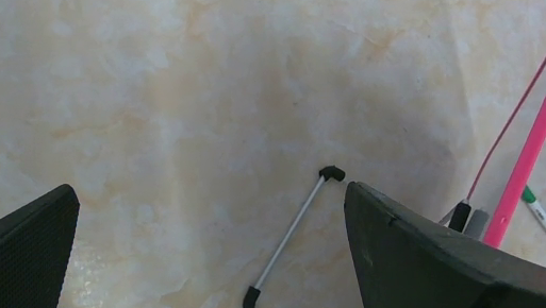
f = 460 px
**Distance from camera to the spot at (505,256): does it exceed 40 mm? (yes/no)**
yes

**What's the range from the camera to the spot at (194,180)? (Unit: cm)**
38.9 cm

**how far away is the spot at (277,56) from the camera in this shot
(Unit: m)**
0.434 m

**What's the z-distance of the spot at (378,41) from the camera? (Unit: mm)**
490 mm

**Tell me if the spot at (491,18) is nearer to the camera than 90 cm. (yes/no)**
yes

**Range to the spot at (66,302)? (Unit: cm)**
33.7 cm

